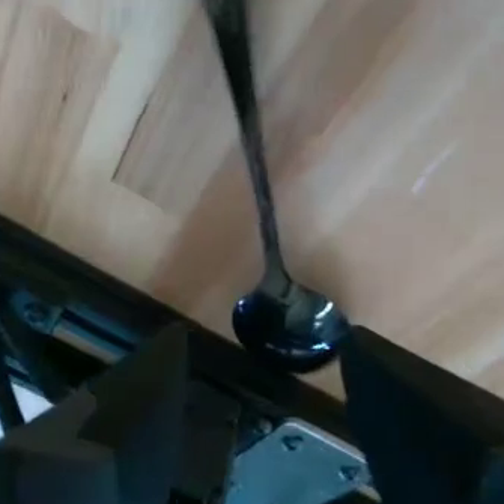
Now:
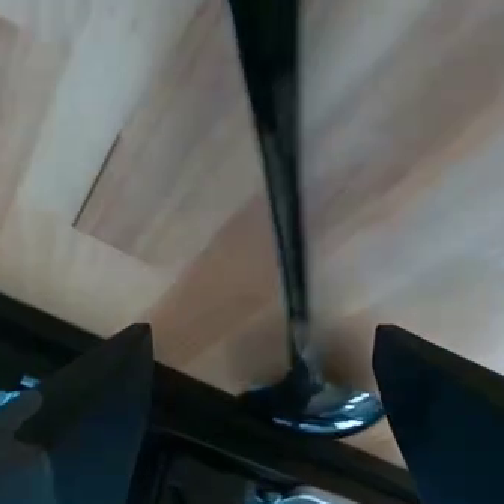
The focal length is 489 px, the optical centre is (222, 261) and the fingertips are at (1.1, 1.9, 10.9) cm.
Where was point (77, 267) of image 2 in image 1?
[112, 214]
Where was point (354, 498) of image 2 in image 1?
[336, 433]
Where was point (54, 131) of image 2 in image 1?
[105, 104]
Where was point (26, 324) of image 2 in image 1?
[73, 262]
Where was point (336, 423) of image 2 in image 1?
[311, 345]
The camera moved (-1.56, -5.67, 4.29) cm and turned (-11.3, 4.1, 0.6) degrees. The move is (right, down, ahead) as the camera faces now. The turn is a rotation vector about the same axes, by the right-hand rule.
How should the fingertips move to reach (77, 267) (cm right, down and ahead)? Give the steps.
In image 1: (112, 214)
Lens distortion: small
Without the rotation = (112, 214) rotated by (11.3, -4.1, -0.6) degrees = (68, 113)
Shift in y = 113 − 267 = -154 px
Pixels from centre = 113 − 261 = -148 px
Depth = (focal length × move down − pixels from centre × move ahead) ÷ shift = (489 × (-5.67) − (-148) × 4.29) ÷ (-154) = (-2772.63 − (-634.92)) ÷ (-154) = -2137.71 ÷ (-154) = 13.9 cm
Right of the camera = (x − centre x) × depth ÷ focal length = (77 − 222) × 13.9 ÷ 489 = -4.1 cm
Down from the camera = (y − centre y) × depth ÷ focal length = (267 − 261) × 13.9 ÷ 489 = 0.2 cm
From the fingertips = (right, down, depth) − fingertips = (-4.1, 0.2, 13.9) − (1.1, 1.9, 10.9) = (-5.2, -1.7, 3.0) cm
Between the fingers? no
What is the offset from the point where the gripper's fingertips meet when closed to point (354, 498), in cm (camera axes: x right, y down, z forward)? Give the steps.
In image 1: (336, 433)
Lens distortion: small
Without the rotation = (336, 433) rotated by (11.3, -4.1, -0.6) degrees = (296, 328)
Shift in y = 328 − 498 = -170 px
Pixels from centre = 328 − 261 = 67 px
Depth = (focal length × move down − pixels from centre × move ahead) ÷ shift = (489 × (-5.67) − 67 × 4.29) ÷ (-170) = (-2772.63 − 287.43) ÷ (-170) = -3060.06 ÷ (-170) = 18.0 cm
Right of the camera = (x − centre x) × depth ÷ focal length = (354 − 222) × 18.0 ÷ 489 = 4.9 cm
Down from the camera = (y − centre y) × depth ÷ focal length = (498 − 261) × 18.0 ÷ 489 = 8.7 cm
From the fingertips = (right, down, depth) − fingertips = (4.9, 8.7, 18.0) − (1.1, 1.9, 10.9) = (3.8, 6.8, 7.1) cm
Between the fingers? no
